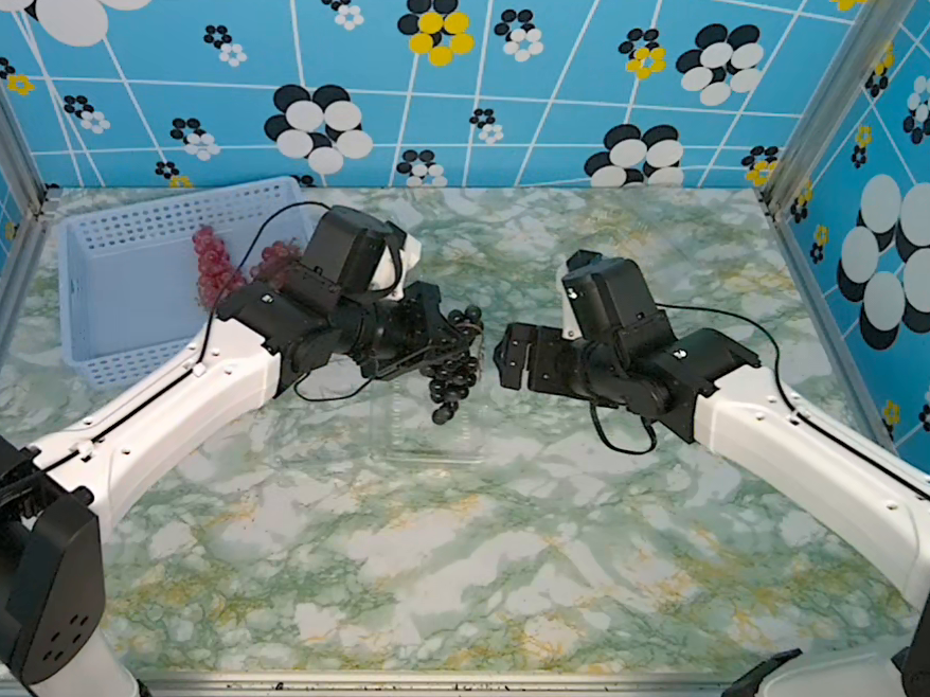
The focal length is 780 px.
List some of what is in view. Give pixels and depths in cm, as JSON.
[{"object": "red grape bunch", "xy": [209, 248], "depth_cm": 112.0}]
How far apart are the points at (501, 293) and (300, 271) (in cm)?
53.1
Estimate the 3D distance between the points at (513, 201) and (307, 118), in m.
0.347
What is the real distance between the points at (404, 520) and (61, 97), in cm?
76.2
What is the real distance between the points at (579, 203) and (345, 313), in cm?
67.2
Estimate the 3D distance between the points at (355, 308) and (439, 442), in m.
0.353
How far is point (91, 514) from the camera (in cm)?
43.9
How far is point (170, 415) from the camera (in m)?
0.514
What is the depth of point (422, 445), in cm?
96.4
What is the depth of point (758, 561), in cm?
86.5
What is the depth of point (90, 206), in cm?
122.2
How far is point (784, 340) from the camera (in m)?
1.058
